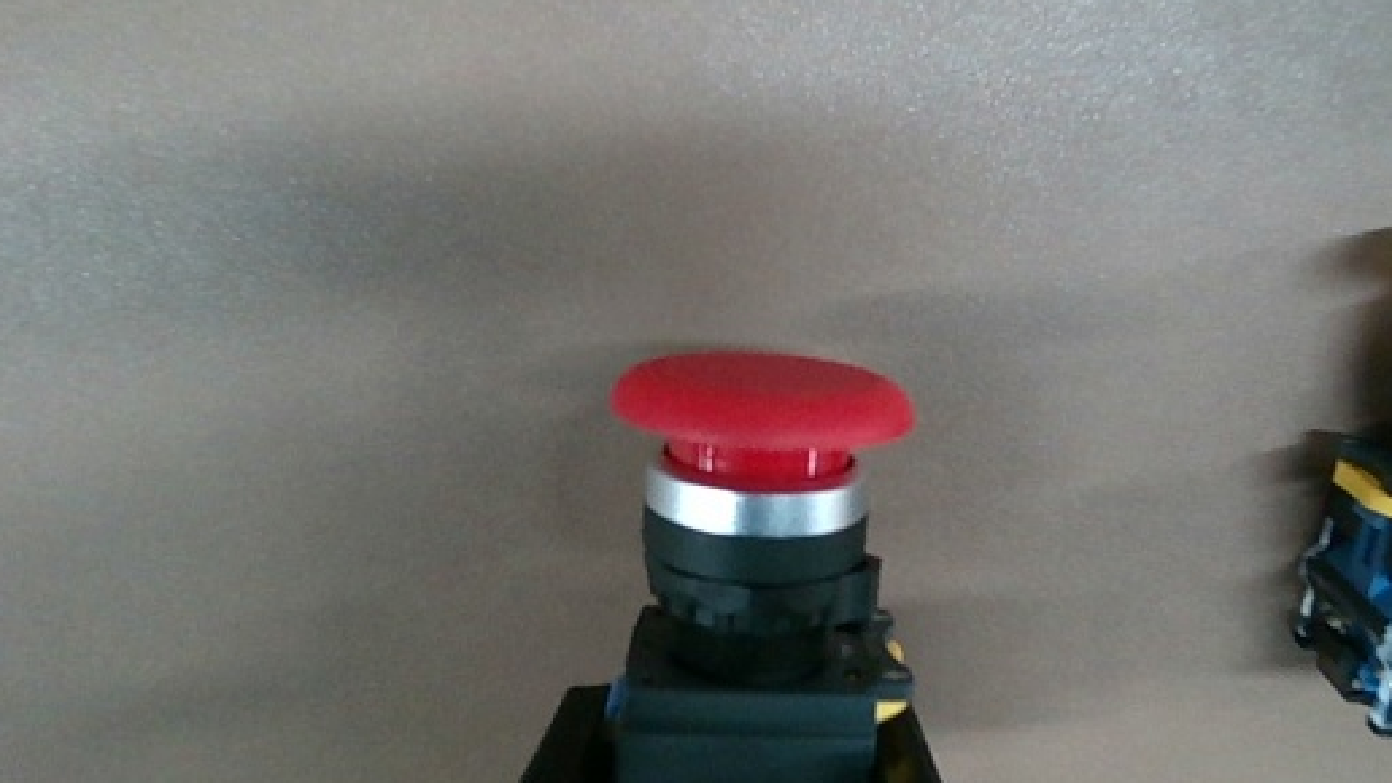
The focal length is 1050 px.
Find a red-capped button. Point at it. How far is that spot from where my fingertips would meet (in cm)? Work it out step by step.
Where the fingertips would meet: pixel (738, 741), depth ≈ 16.4 cm
Red-capped button: pixel (762, 422), depth ≈ 12.5 cm
Forward = object depth − fingertip depth = 12.5 − 16.4 = -3.9 cm
Right of the fingertips ≈ 0.5 cm
Down from the fingertips ≈ -5.2 cm
Straight-line distance = √(forward² + right² + down²) = √((-3.9)² + 0.5² + (-5.2)²) = 6.5 cm
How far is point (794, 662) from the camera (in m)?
0.131
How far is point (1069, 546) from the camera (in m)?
0.179
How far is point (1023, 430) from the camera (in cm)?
17.4
